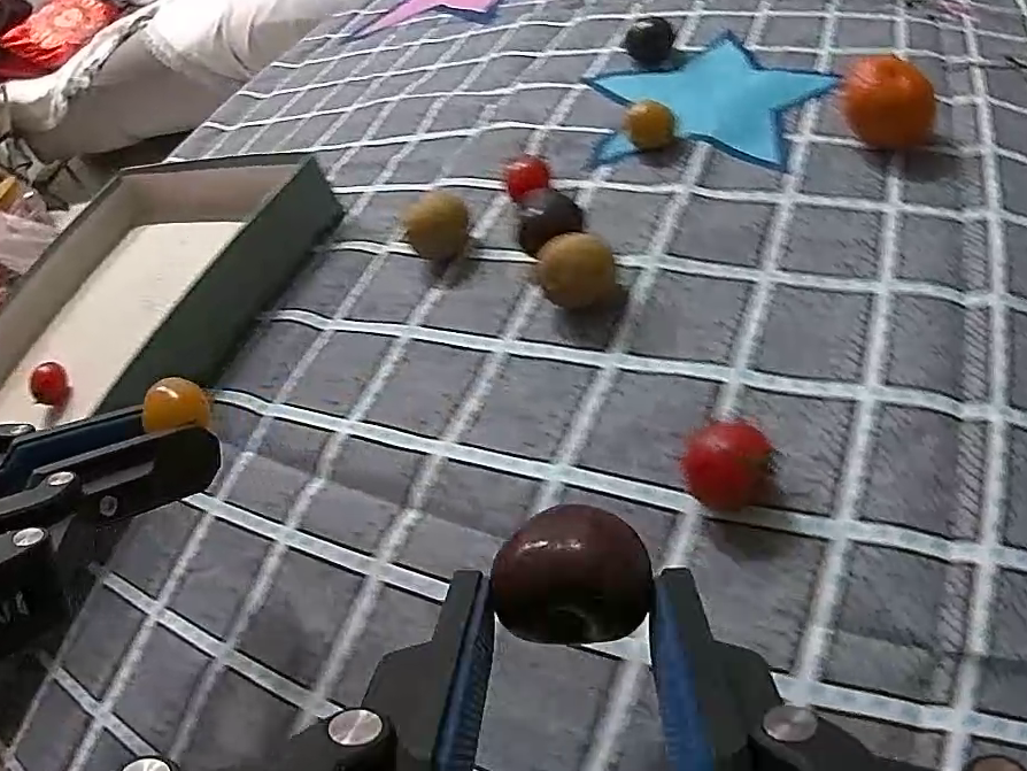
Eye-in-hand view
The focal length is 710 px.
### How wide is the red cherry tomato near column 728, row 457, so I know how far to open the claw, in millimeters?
About 21 millimeters across.

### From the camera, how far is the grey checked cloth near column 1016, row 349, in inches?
Approximately 7.1 inches.

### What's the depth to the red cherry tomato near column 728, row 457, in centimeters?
About 16.6 centimeters from the camera.

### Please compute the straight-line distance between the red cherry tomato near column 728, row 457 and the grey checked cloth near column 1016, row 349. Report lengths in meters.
Looks like 0.100 meters.

